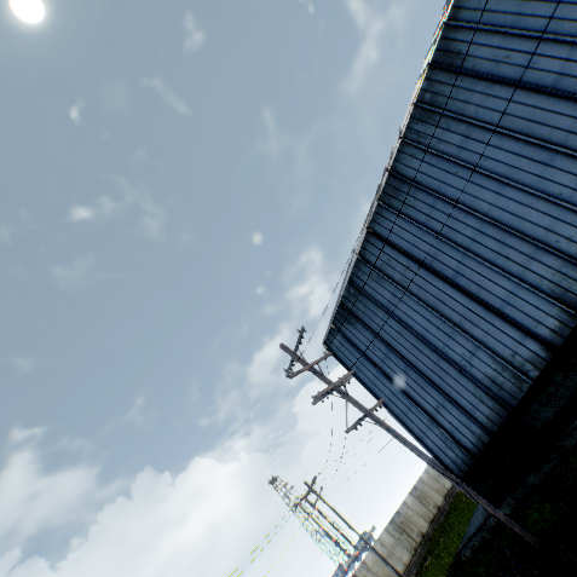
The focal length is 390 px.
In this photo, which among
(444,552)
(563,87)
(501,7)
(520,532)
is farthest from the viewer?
(444,552)

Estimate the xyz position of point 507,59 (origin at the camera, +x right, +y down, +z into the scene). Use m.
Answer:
(7.67, -7.90, 13.07)

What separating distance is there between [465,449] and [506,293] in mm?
6832

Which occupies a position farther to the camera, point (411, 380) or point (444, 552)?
point (444, 552)

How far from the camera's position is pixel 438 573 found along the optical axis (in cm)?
1895

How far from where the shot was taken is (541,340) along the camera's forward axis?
12734 millimetres

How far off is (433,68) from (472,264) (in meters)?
8.01

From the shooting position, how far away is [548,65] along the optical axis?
1207 centimetres

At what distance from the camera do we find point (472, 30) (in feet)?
45.9

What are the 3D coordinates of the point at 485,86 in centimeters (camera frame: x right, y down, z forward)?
(725, -731, 1373)

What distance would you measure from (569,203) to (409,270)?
656 centimetres

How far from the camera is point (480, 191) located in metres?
14.1

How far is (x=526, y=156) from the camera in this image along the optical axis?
41.9 feet

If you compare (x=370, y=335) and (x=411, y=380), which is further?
(x=370, y=335)

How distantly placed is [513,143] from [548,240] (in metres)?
3.62

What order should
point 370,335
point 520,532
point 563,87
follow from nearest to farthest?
point 520,532
point 563,87
point 370,335

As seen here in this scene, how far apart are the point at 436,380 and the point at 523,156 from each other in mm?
9389

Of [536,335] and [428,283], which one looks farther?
[428,283]

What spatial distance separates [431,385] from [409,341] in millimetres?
2128

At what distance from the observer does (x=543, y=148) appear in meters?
12.3

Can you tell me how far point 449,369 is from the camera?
15.8 meters

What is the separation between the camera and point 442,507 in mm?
34218

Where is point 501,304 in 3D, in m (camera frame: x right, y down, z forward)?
(8.03, 0.61, 13.82)
